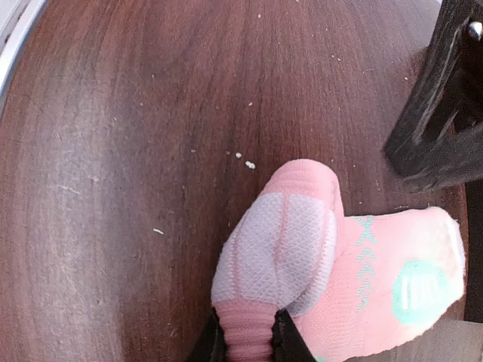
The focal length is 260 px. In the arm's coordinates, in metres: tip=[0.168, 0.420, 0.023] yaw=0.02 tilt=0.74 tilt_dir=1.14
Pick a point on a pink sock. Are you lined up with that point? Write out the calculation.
Pink sock: at (275, 263)
Going straight down, the gripper lands at: (237, 308)
Error right in the image ≈ 0.001 m
Error up in the image ≈ 0.023 m
Image right, in the arm's axes = (cos(yaw), sin(yaw)) = (cos(0.02), sin(0.02)) = (1.000, 0.020)
Image up, in the arm's axes = (-sin(yaw), cos(yaw)) = (-0.020, 1.000)
Move = error right * image right + error up * image up = 0.001 * (1.000, 0.020) + 0.023 * (-0.020, 1.000) = (0.001, 0.023) m
New position = tip + move = (0.168, 0.420) + (0.001, 0.023) = (0.169, 0.443) m
Length of the move = sqrt(0.001^2 + 0.023^2) = 0.023 m
Lined up (within 0.02 m)? 0.023 >= 0.02, so no
